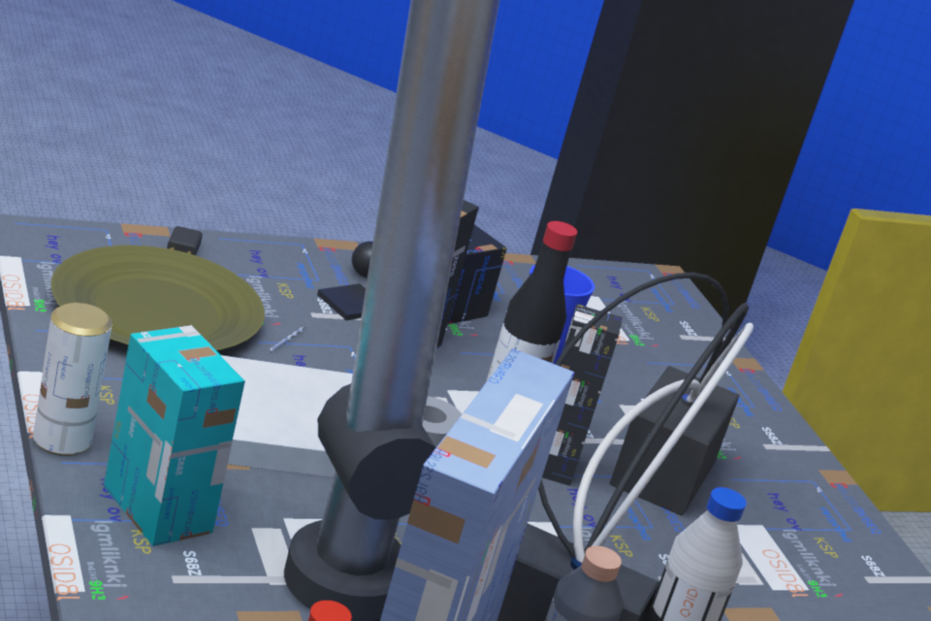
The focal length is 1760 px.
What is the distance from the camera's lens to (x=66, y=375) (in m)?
1.544

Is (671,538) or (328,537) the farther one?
(671,538)

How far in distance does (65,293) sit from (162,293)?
4.47 inches

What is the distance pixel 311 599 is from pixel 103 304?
506 millimetres

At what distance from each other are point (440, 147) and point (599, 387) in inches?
18.76

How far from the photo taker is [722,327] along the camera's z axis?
1.611 m

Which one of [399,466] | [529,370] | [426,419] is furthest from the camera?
[426,419]

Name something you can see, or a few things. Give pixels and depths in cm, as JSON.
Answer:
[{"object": "tile", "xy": [344, 300], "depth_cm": 196.5}, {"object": "box", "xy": [582, 390], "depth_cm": 170.2}]

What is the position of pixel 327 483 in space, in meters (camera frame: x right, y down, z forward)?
(-0.130, 0.163, 1.651)

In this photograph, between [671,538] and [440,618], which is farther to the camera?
[671,538]

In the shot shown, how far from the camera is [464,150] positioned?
1.303 metres

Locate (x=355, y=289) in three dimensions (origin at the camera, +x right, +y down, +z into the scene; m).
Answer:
(-0.125, -0.024, 1.994)

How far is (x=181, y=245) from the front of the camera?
1965 mm

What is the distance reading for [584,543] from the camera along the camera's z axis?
166.7 cm

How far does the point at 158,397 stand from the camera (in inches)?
57.65

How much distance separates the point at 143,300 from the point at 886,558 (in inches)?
32.13

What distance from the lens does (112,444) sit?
5.045ft

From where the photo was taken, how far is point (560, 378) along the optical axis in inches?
52.31
